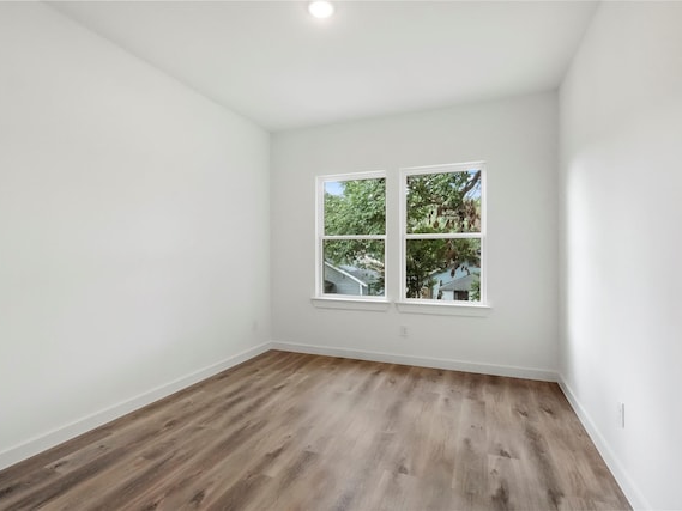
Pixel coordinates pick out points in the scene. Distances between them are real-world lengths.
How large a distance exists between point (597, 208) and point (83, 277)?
3.35m

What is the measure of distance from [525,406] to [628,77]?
231 cm

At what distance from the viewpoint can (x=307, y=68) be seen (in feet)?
9.61

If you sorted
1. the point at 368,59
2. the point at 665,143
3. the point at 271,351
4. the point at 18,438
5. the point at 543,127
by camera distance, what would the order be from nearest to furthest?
the point at 665,143 → the point at 18,438 → the point at 368,59 → the point at 543,127 → the point at 271,351

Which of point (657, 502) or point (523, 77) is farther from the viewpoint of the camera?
point (523, 77)

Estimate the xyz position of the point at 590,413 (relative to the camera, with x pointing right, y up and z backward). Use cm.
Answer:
(164, -104, -235)

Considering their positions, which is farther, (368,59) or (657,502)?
(368,59)

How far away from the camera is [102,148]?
100 inches

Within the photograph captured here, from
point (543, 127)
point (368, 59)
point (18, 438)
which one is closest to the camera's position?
point (18, 438)

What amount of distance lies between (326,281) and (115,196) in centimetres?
240

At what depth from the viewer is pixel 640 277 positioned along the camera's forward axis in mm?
1630

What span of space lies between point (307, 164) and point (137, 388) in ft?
9.35

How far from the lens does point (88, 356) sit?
245 cm

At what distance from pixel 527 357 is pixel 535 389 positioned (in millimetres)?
357

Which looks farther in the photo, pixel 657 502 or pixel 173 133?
pixel 173 133

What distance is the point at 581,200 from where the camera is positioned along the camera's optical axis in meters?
2.56

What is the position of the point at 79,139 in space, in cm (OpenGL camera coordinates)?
(-172, 77, -240)

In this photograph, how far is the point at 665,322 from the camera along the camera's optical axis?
1410 mm

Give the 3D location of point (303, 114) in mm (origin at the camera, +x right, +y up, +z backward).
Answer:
(-397, 1522, -3883)

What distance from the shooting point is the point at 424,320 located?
3799mm

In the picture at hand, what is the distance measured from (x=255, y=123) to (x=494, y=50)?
2627 mm

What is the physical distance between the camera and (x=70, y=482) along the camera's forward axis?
6.23 ft

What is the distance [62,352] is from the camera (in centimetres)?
230
